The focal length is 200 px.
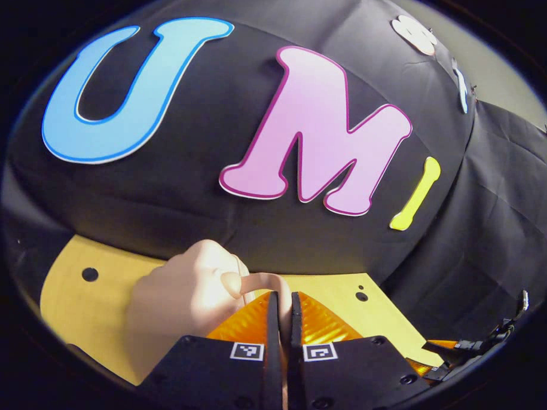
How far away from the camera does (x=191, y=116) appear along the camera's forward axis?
0.934ft

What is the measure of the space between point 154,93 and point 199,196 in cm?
25.4

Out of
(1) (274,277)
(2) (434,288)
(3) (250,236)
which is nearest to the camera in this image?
(1) (274,277)

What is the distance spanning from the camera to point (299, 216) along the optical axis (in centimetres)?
46.6

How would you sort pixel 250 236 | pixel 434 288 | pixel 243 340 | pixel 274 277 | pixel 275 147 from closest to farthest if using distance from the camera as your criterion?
1. pixel 243 340
2. pixel 274 277
3. pixel 275 147
4. pixel 250 236
5. pixel 434 288

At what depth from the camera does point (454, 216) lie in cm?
65.9

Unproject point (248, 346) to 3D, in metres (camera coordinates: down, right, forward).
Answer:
(0.071, -0.013, 0.063)

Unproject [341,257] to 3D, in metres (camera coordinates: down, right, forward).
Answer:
(0.204, 0.228, 0.605)

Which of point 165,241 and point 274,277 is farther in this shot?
point 165,241

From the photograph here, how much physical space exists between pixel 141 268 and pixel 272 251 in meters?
0.431

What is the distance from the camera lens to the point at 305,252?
1.835 ft

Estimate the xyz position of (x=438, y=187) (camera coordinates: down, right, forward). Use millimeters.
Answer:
(-90, 684, 587)

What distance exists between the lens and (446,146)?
499 millimetres

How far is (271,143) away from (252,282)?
0.912 feet

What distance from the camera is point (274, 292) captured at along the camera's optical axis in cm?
13.5

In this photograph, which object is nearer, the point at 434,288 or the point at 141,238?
the point at 141,238

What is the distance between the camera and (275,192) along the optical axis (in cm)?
40.8

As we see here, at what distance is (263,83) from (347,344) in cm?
38.3

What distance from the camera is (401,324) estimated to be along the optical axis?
0.505 m

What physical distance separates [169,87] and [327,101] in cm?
28.9

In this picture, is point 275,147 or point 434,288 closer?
point 275,147

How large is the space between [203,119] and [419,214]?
81.0cm

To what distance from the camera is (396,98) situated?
353 millimetres
